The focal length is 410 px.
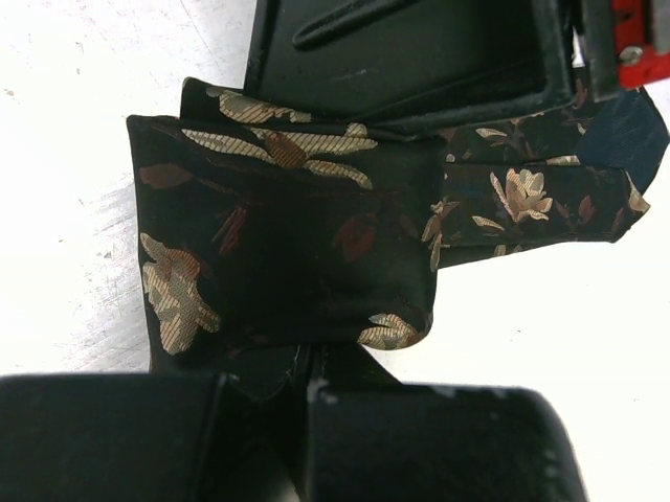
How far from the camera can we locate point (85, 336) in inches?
4.91

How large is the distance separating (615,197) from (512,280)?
6.3 cm

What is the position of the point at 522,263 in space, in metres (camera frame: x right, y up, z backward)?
(0.087, -0.003, -0.188)

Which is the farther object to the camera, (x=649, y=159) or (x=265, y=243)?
(x=649, y=159)

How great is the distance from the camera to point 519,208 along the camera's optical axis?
16.9 centimetres

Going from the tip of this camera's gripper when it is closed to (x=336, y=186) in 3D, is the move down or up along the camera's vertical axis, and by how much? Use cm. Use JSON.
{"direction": "up", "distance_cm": 3.2}

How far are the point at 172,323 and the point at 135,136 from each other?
0.041 meters

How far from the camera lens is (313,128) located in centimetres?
8.5

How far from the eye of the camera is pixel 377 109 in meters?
0.087

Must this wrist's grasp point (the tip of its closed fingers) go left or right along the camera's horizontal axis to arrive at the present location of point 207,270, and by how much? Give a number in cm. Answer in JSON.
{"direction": "left", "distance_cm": 2.2}

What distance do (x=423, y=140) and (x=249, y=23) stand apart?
79mm

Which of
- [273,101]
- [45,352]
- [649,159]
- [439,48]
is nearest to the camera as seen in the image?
[439,48]

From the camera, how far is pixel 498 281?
0.604ft

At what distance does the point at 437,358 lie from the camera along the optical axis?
0.176 metres

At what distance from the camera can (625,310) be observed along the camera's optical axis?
0.220m

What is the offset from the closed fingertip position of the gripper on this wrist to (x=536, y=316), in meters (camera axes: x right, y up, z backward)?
(0.102, -0.012, -0.046)

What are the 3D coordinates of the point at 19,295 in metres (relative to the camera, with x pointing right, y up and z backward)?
(-0.090, -0.011, -0.117)

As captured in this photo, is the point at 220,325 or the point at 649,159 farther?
the point at 649,159

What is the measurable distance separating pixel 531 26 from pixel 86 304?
0.432 feet

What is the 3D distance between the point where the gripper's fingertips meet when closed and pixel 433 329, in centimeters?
5.5

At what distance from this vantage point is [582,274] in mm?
205

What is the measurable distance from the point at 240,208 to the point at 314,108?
3.0 cm

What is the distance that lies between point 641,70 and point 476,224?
11.2cm

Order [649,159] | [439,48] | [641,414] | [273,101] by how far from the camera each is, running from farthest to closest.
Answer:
[641,414] → [649,159] → [273,101] → [439,48]

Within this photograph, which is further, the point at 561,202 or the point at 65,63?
the point at 561,202

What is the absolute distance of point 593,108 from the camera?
18.7 centimetres

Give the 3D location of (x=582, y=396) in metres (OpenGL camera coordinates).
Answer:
(0.132, -0.075, -0.215)
